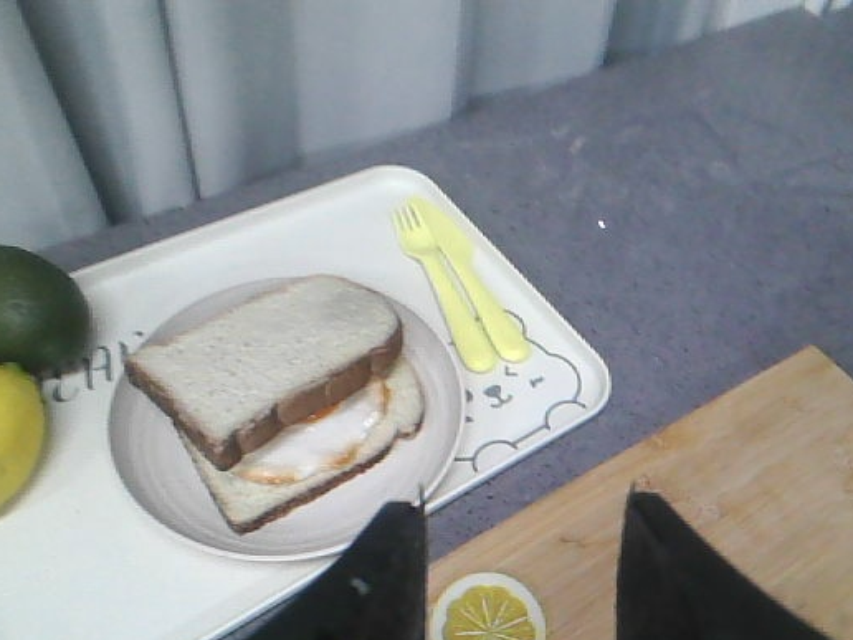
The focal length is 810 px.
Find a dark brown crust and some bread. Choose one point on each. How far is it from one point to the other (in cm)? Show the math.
Dark brown crust: at (344, 381), depth ≈ 44.6 cm
Bread: at (252, 371), depth ≈ 44.4 cm
Gap in the image plane ≈ 5.0 cm
Depth gap = 44.6 - 44.4 = 0.2 cm
Total distance = √(gap in the image plane² + depth gap²) = √(5.0² + 0.2²) = 5.0 cm
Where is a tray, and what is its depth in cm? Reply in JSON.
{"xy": [106, 599], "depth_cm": 40.5}
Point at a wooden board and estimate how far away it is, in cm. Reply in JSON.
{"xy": [792, 472], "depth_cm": 49.3}
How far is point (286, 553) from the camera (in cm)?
43.0
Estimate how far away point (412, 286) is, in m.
0.564
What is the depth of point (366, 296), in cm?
49.8
